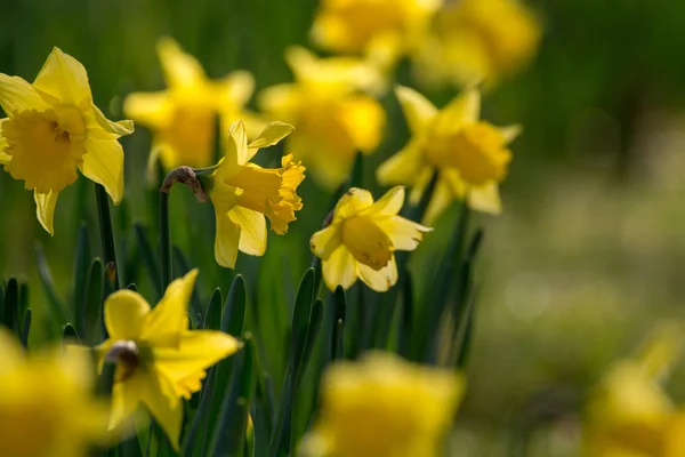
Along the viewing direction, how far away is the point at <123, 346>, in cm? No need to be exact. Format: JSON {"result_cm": 72}
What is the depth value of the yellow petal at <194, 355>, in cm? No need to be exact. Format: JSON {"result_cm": 72}
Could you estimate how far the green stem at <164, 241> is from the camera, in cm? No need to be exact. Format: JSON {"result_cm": 84}
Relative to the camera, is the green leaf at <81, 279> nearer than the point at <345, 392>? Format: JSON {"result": false}
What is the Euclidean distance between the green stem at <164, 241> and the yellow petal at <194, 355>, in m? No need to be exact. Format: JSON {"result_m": 0.13}
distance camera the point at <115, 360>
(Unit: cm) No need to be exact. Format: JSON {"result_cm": 71}
